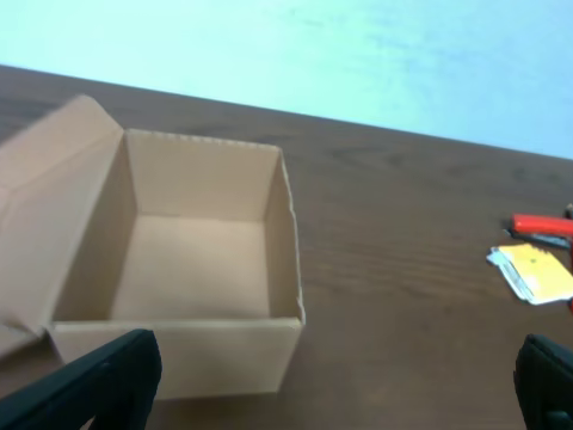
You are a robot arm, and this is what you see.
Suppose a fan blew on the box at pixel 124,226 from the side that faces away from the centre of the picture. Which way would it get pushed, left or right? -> right
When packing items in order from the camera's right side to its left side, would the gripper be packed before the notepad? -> no
